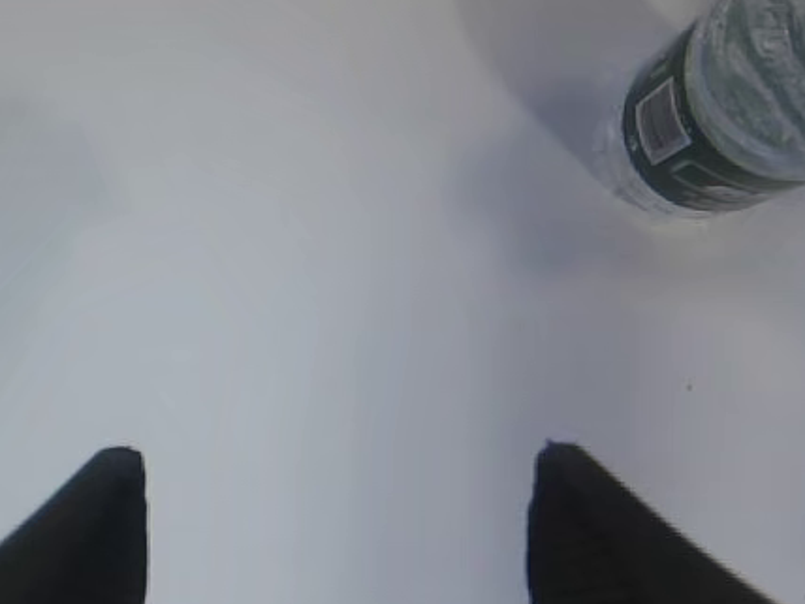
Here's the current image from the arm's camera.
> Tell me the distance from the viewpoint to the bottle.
23 cm
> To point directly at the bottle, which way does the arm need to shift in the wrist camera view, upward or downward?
up
